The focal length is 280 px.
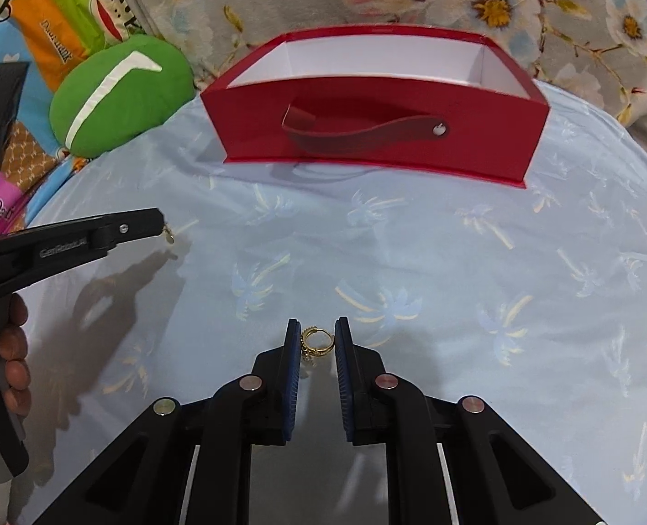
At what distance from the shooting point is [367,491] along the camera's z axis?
9.7 cm

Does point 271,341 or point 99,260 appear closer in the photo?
point 271,341

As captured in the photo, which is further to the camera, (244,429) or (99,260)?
(99,260)

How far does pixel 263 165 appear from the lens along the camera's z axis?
27.8 centimetres

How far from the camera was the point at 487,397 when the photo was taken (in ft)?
0.383

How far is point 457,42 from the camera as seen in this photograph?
0.287 m

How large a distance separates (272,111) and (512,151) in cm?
22.1

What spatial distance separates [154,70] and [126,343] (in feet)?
1.960

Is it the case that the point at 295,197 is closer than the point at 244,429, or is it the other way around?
the point at 244,429

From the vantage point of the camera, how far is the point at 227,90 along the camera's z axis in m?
0.218

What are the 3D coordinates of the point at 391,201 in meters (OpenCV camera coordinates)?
(0.054, -0.048, 0.219)

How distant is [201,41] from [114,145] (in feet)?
0.961

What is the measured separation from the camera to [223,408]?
62mm

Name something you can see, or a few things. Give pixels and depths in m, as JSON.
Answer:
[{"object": "blue palm-print cloth", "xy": [477, 281], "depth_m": 0.163}]

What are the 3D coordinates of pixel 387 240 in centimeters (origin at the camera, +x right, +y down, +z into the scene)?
(4.5, -1.5, 19.3)

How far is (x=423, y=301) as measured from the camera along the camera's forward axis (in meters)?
0.159

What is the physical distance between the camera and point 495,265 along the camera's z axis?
16.9cm

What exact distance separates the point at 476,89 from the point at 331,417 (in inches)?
9.37
